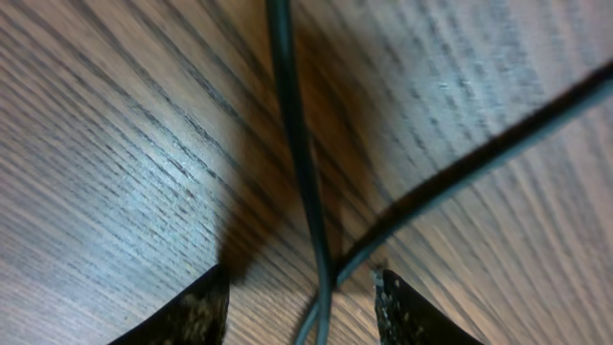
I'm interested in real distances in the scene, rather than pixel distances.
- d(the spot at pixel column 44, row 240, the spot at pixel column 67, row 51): 5.9 cm
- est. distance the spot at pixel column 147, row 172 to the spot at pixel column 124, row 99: 1.9 cm
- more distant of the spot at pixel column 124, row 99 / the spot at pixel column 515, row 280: the spot at pixel column 515, row 280
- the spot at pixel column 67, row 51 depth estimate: 6.3 cm
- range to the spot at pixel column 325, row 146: 7.3 cm
